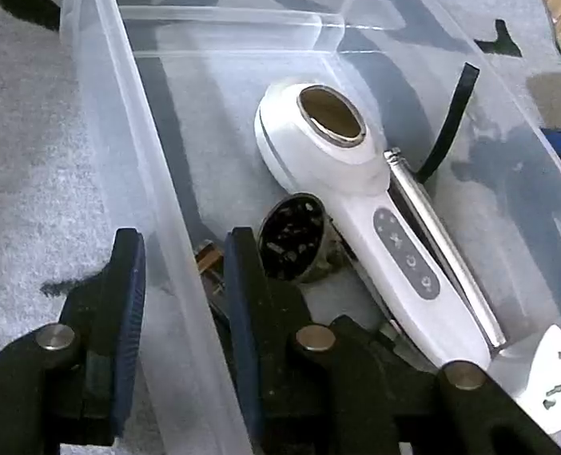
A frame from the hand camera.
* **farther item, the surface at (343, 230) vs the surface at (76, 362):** the surface at (343, 230)
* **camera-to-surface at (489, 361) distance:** 0.18 m
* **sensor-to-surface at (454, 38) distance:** 0.20 m
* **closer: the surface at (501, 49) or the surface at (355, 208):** the surface at (355, 208)
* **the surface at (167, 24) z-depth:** 0.22 m
